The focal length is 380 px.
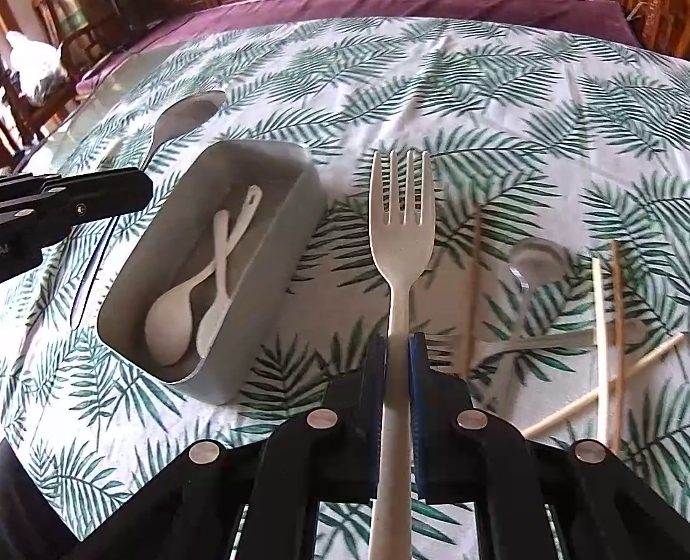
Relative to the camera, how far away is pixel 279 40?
556mm

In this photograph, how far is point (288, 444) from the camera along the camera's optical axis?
0.075 meters

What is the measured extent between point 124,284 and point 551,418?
321mm

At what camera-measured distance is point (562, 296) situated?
0.233 metres

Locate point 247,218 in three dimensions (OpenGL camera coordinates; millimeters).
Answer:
(-85, 52, -321)

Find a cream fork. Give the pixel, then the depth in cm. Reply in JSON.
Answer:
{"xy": [400, 231], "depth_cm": 14.6}

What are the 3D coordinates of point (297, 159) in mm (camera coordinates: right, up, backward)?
(-41, 99, -302)

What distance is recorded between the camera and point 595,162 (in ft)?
0.929

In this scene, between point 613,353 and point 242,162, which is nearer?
point 613,353

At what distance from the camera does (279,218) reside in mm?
257

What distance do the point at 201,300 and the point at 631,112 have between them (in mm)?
482

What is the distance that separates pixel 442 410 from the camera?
84 mm

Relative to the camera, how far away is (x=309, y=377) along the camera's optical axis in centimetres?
25.0

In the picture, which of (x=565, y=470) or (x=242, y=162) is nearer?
(x=565, y=470)

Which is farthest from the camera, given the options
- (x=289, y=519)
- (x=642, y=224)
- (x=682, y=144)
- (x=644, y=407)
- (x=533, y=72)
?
(x=533, y=72)

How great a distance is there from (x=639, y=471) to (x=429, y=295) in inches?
7.53

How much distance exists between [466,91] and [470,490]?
410 millimetres

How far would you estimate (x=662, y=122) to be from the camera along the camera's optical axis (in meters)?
0.290

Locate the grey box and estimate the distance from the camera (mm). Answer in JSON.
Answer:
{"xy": [214, 268], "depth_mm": 308}
